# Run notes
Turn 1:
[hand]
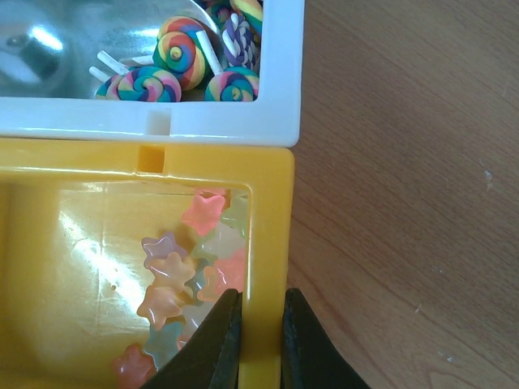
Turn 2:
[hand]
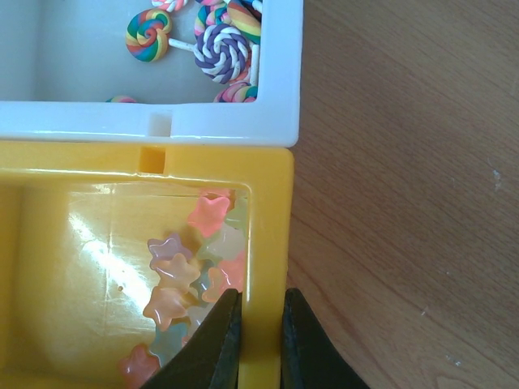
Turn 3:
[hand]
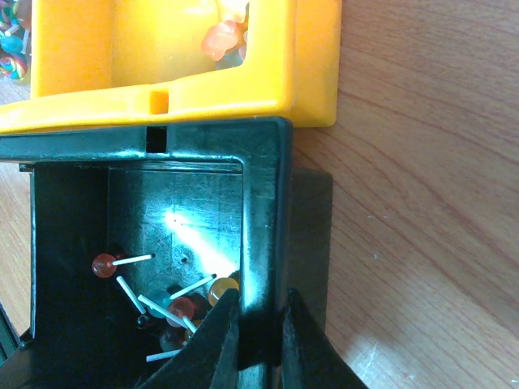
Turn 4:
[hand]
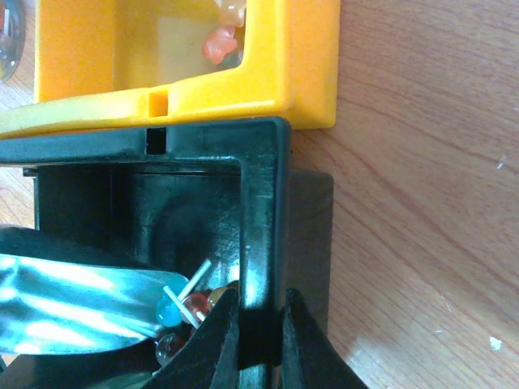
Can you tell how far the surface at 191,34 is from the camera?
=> Around 17.2 centimeters.
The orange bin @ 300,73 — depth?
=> 9.9 centimeters, roughly.
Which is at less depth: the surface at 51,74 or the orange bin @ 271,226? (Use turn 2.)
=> That would be the orange bin @ 271,226.
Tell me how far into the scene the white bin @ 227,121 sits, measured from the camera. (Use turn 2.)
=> It's roughly 7.9 centimeters from the lens.
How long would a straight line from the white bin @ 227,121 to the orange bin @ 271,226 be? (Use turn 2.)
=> The distance is about 2.8 centimeters.
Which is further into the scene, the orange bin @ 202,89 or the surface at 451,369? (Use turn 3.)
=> I'd go with the surface at 451,369.
